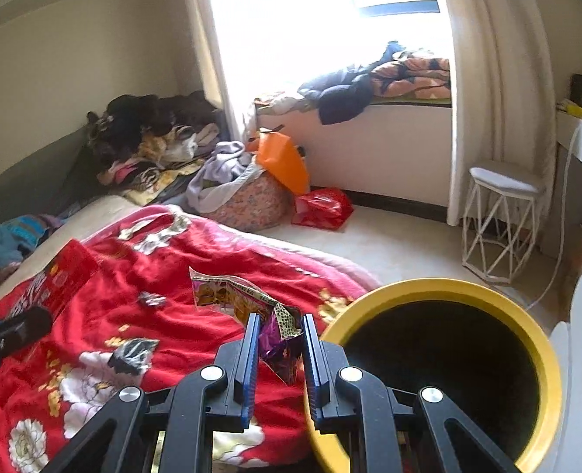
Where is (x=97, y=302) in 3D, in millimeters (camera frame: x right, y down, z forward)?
(-349, 112, 381)

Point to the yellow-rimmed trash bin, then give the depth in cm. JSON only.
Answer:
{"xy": [448, 288], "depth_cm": 28.3}

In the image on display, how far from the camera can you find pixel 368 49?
52.46 inches

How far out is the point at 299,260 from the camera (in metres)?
0.41

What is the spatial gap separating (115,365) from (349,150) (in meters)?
1.57

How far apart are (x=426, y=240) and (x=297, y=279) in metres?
1.12

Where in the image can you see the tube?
(60, 278)

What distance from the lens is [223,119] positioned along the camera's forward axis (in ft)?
5.96

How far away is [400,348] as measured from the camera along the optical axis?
311 millimetres

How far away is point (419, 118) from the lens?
3.827ft

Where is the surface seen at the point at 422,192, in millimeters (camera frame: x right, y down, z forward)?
(741, -256, 1376)

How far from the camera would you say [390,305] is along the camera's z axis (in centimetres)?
29.1

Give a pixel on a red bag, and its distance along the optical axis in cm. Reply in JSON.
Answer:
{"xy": [321, 208], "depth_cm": 153.2}

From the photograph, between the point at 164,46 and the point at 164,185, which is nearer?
the point at 164,185

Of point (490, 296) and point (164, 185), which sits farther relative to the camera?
point (164, 185)

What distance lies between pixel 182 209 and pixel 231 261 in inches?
55.17

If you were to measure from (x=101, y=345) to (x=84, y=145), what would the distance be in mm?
2132

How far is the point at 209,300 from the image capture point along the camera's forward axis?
0.467 ft

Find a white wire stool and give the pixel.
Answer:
(500,226)

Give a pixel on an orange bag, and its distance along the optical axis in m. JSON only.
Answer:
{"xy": [282, 161], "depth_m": 1.546}

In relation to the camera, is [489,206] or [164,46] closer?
[489,206]

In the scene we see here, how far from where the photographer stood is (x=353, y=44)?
137.6cm

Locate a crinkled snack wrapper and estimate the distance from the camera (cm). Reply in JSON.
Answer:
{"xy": [239, 297], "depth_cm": 13.3}
